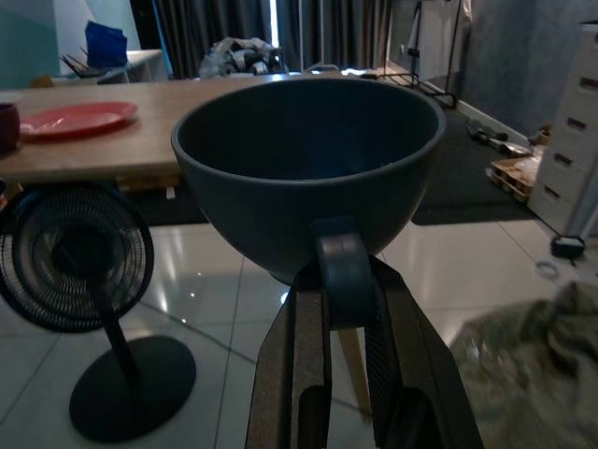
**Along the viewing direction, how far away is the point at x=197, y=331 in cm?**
117.2 centimeters.

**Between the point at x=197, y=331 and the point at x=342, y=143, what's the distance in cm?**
112.2 centimeters.

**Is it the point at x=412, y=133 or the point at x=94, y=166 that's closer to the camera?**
The point at x=412, y=133.

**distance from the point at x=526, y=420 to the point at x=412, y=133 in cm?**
48.4 centimeters.

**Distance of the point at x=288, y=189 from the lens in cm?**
8.8 centimeters.

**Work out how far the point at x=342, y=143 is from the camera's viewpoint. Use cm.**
16.8 centimeters.

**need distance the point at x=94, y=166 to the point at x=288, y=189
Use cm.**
53.3 centimeters.

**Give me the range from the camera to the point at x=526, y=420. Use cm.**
46.0 centimeters.

